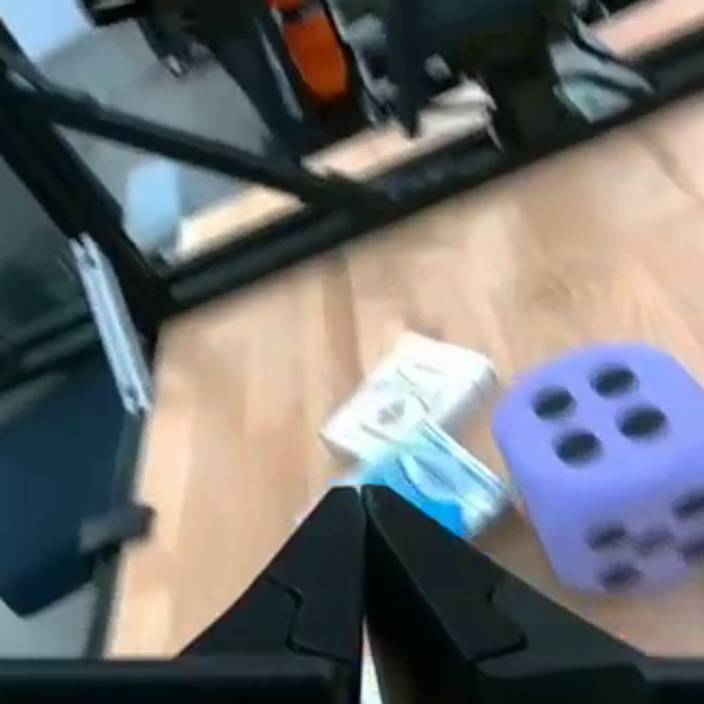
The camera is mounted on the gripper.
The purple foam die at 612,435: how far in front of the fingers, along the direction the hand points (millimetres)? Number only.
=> 151
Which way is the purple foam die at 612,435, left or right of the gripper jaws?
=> right
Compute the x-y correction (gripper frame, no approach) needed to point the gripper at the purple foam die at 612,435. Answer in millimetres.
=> right by 115; down by 54
